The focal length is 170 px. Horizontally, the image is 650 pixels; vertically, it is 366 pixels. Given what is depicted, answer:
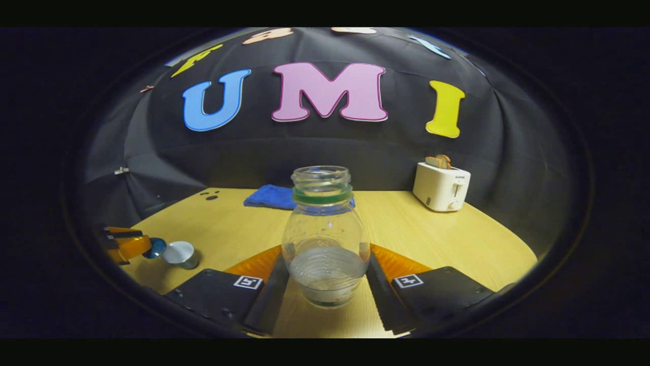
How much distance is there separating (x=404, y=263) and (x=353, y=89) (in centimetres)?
60.0

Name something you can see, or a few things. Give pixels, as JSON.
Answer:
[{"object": "teacup", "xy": [180, 254]}]

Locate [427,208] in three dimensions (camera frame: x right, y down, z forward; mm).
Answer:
(354, 34, 478)

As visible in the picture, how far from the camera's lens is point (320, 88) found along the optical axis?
458 mm

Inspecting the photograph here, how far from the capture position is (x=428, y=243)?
0.301 m

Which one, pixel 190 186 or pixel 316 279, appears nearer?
pixel 316 279

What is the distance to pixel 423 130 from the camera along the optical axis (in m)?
0.511

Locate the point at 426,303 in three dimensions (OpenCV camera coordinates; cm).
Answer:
(4.9, 5.5, 5.0)

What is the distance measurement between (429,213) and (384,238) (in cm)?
23.2

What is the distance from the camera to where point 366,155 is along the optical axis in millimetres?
590

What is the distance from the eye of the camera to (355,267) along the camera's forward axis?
0.329 ft

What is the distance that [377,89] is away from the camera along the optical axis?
1.460ft

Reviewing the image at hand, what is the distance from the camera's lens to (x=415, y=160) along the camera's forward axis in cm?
57.9

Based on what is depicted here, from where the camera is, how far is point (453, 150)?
53.2 cm

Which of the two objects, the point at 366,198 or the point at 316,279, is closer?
the point at 316,279

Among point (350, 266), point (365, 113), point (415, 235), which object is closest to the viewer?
point (350, 266)

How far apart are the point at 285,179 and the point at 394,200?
423 millimetres

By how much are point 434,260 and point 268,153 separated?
637 millimetres
